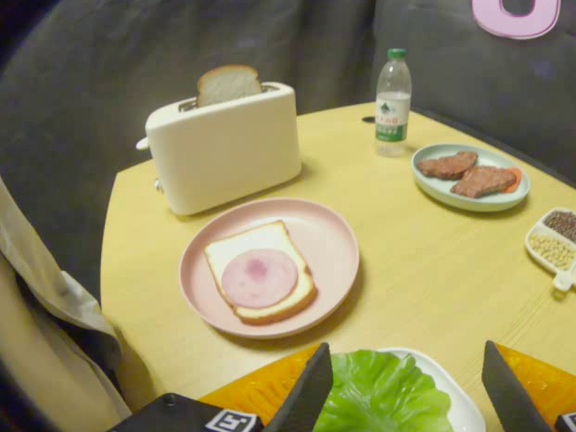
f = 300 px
Depth-wise, which is further back, pixel (x=320, y=313) or pixel (x=277, y=163)? Tell me briefly. pixel (x=277, y=163)
please estimate depth for pixel (x=470, y=196)
Tell me briefly. I'd say 38.7 centimeters.
Distance, pixel (x=470, y=196) to pixel (x=368, y=201)? Tell me briefly. Somewhere around 15.6 centimeters.
Measure pixel (x=574, y=23) to pixel (x=302, y=85), straight line. Tell me briefly. Best guess: 78.5 centimeters.
Estimate depth: pixel (x=276, y=281). Tell me briefly. It's 30.5 centimeters away.
